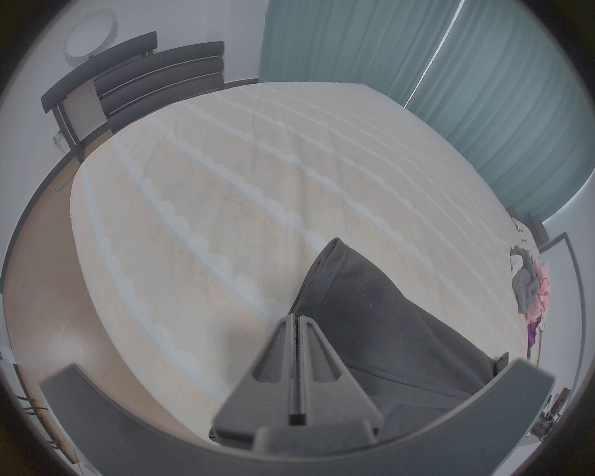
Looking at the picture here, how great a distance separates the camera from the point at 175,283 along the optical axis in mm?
109

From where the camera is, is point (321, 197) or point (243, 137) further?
point (243, 137)

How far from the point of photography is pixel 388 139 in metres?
0.32

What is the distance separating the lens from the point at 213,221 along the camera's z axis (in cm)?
14.0

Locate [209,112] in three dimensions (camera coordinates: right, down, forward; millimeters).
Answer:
(-165, -236, 231)

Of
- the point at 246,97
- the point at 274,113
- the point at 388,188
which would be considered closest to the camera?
the point at 388,188

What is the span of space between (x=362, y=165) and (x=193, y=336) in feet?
0.98

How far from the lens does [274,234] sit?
0.15 meters

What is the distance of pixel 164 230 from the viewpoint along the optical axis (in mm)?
125

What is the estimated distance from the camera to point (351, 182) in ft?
0.68

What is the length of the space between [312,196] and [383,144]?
0.27 meters

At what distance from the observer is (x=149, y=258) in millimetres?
111

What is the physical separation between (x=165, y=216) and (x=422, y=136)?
81.2 centimetres

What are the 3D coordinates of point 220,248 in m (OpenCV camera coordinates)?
(-0.067, 0.009, 0.131)

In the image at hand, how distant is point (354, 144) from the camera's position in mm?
265

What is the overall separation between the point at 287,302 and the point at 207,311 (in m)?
0.06

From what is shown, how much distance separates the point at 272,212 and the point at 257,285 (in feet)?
0.24

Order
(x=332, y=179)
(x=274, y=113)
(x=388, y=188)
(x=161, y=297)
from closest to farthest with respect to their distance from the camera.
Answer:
(x=161, y=297), (x=332, y=179), (x=388, y=188), (x=274, y=113)

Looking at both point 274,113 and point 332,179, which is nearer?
point 332,179

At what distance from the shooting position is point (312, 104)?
1.085ft

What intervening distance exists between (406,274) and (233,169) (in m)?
0.24

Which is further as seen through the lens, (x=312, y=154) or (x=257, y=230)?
(x=312, y=154)

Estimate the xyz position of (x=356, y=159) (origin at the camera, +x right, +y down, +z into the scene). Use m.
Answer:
(0.097, -0.130, 0.240)
